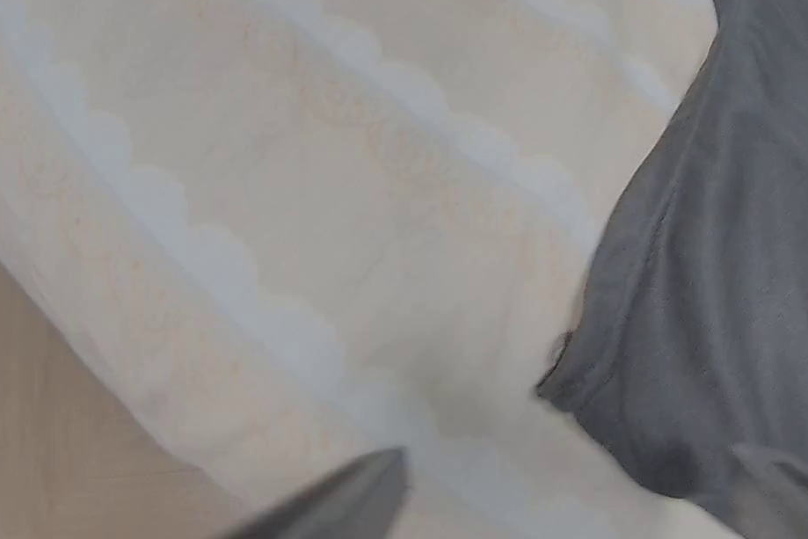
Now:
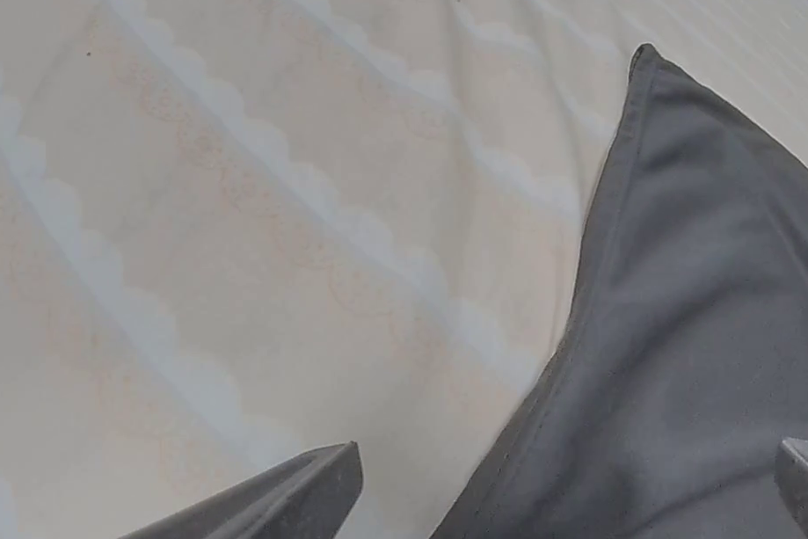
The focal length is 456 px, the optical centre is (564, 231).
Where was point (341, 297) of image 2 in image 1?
[527, 36]
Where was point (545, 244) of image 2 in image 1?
[686, 29]
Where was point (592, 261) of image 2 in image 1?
[727, 46]
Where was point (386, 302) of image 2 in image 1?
[566, 44]
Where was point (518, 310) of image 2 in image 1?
[674, 70]
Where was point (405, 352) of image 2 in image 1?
[589, 81]
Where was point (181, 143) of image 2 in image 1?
out of view
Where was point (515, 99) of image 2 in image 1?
out of view
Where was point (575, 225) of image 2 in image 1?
[707, 20]
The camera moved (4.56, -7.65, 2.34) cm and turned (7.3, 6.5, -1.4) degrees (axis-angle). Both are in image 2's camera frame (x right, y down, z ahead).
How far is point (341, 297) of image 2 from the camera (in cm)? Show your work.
Match in image 1: (527, 36)
Lens distortion: too large to triangulate
Depth: about 14.9 cm
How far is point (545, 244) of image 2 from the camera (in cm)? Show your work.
Match in image 1: (686, 29)
Lens distortion: too large to triangulate
Depth: about 20.3 cm
